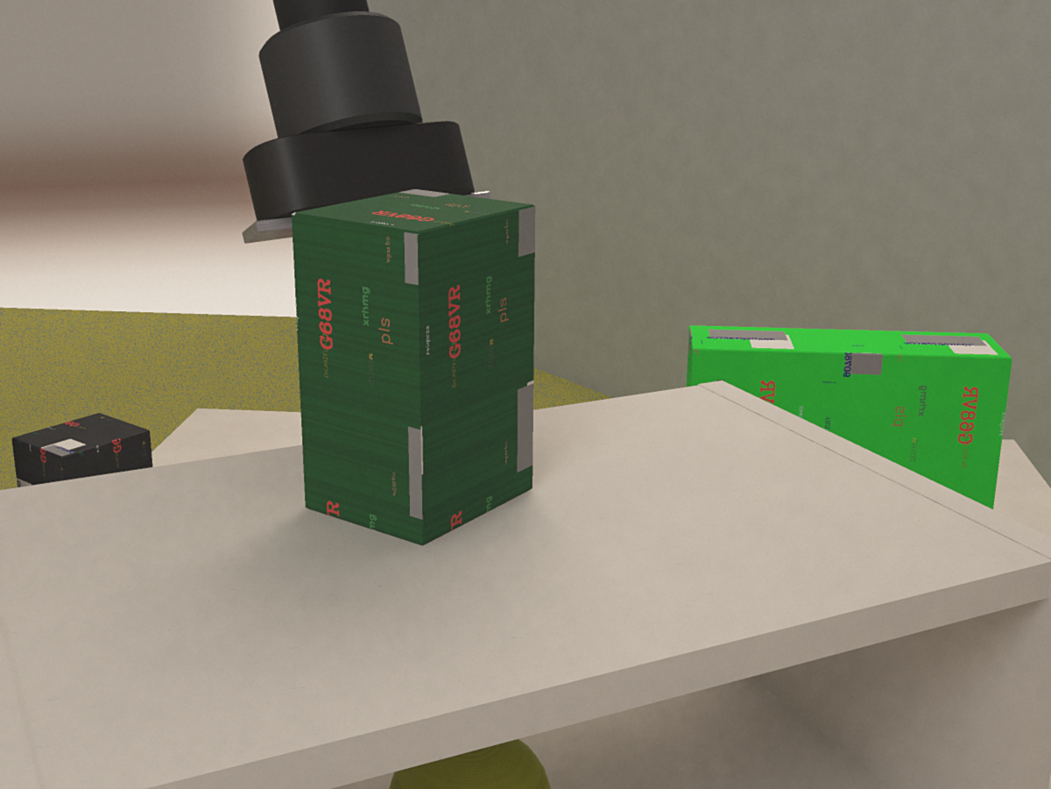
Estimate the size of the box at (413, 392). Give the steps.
Real size ≈ 14.8 cm
Endpoints: (413, 189), (413, 542)
Size in pixels = 542 - 189 = 353 px
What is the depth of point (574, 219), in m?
4.70
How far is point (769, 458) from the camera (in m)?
0.61
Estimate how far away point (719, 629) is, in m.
0.45
